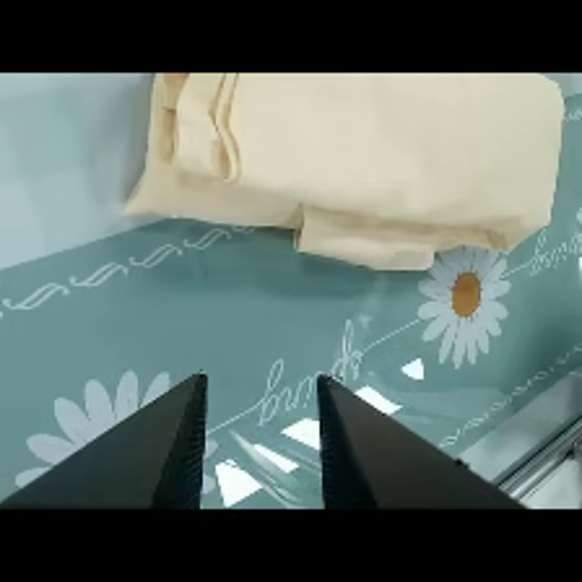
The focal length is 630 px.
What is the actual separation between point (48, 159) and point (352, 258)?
196 millimetres

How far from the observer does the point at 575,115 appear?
23.14 inches

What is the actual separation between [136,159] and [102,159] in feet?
0.063

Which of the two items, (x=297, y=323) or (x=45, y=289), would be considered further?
(x=297, y=323)

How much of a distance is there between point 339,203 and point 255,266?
0.067 meters

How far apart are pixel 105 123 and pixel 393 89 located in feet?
0.540

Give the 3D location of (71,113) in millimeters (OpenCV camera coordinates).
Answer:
(-102, -96, 318)

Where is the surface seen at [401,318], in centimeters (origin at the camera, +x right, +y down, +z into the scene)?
(9.9, 1.3, 47.3)

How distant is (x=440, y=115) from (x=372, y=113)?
5.3cm

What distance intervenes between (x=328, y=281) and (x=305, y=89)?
14.0 centimetres

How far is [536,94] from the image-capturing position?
42.9cm

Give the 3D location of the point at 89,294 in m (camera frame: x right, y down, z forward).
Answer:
(-0.096, -0.003, 0.331)

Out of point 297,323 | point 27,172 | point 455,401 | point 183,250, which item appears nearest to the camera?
point 27,172

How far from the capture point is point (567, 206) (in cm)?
59.5

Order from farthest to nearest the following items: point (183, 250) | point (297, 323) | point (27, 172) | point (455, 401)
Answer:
point (455, 401), point (297, 323), point (183, 250), point (27, 172)

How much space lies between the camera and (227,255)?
37.9cm

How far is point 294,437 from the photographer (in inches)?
16.56

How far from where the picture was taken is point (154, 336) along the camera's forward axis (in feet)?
1.165

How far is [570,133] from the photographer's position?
0.586 meters

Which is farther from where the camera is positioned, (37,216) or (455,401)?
(455,401)

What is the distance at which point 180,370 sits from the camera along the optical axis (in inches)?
14.43

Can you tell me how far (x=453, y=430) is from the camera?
519 mm
